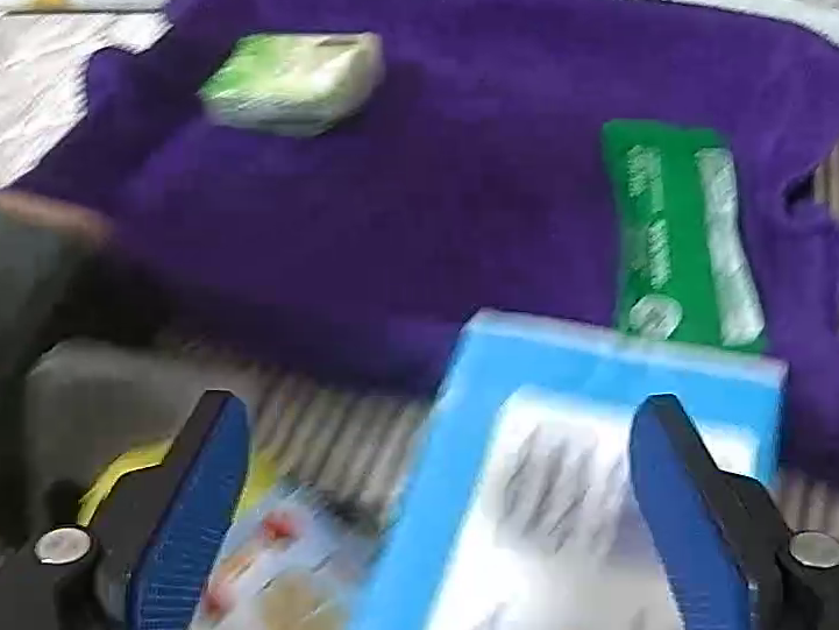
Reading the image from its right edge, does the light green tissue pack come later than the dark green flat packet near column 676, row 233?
yes

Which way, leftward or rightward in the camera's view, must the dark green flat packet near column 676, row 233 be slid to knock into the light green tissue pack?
leftward

